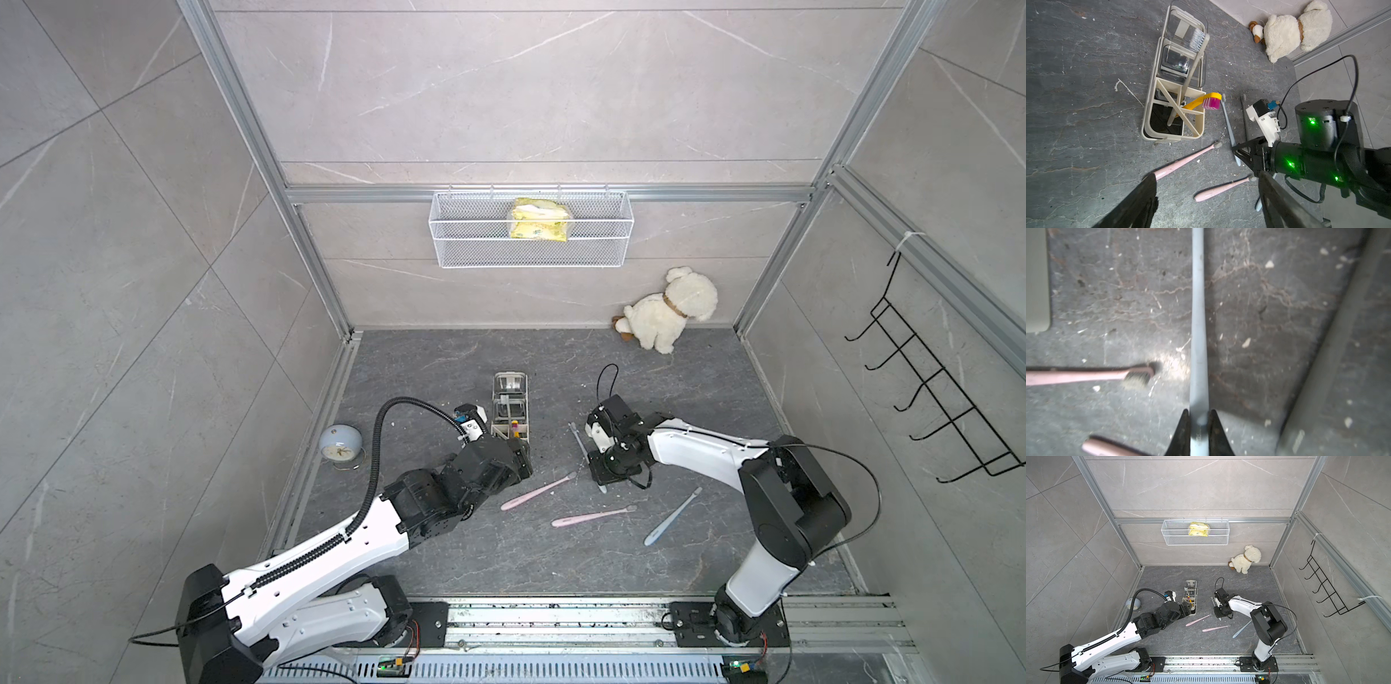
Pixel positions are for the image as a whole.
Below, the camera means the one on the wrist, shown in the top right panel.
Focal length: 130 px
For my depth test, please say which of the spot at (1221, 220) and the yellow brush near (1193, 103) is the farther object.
The spot at (1221, 220) is farther.

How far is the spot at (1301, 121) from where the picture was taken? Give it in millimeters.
I'd say 205 mm.

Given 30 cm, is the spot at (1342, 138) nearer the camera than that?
Yes.

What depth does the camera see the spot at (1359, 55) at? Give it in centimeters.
54.0 cm or so.

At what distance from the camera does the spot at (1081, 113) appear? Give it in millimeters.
Its depth is about 212 mm.

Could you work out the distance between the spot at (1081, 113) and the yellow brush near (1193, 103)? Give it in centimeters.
Roughly 19.5 cm.

